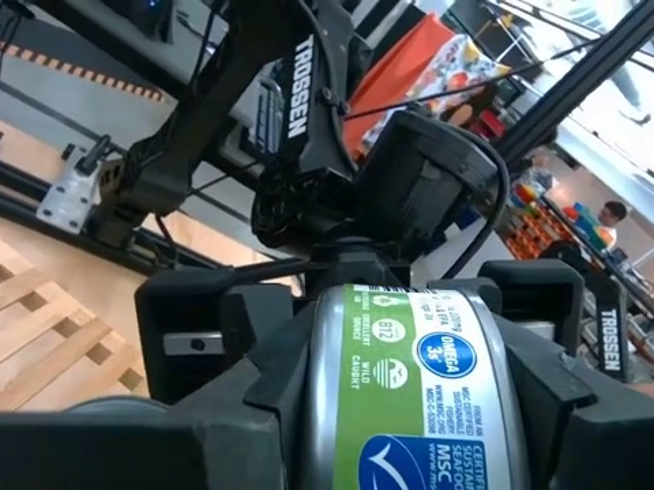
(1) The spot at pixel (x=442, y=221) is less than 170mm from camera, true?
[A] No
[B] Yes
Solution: A
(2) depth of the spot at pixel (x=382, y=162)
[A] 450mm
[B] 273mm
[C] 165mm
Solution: B
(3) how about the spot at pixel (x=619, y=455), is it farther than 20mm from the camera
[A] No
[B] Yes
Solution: B
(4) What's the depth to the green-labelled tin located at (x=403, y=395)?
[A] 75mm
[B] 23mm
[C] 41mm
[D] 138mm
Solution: A
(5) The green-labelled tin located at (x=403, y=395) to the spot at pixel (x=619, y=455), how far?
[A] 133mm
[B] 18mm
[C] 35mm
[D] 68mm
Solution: C
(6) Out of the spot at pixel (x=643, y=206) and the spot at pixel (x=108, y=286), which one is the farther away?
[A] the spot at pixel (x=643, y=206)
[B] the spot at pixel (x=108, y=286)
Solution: A
